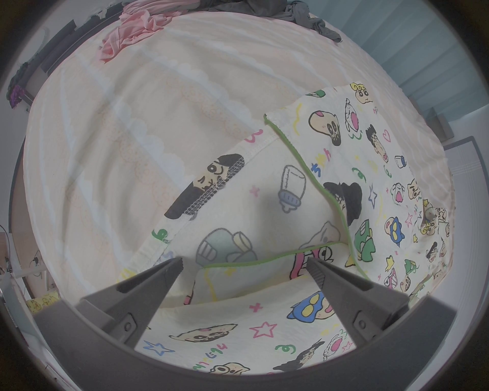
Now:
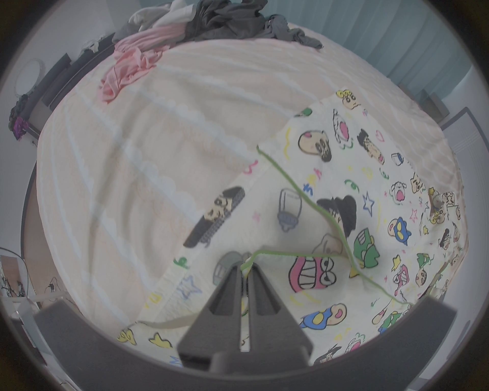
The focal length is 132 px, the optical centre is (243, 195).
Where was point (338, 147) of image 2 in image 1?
[348, 135]
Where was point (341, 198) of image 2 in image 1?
[348, 184]
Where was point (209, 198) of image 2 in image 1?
[201, 163]
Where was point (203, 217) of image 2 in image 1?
[192, 184]
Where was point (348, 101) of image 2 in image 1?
[361, 95]
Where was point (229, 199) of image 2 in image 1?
[225, 167]
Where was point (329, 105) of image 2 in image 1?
[342, 94]
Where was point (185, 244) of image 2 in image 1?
[167, 214]
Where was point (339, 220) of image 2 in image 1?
[344, 207]
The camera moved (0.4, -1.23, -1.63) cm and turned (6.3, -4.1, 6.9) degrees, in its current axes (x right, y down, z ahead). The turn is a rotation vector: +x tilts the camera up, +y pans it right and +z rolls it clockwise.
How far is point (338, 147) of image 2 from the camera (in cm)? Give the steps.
Same point in image 1: (348, 135)
Lens distortion: too large to triangulate
Depth by eye ≈ 13.7 cm
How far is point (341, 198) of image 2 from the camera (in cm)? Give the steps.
Same point in image 1: (348, 184)
Lens distortion: too large to triangulate
Depth by eye ≈ 11.2 cm
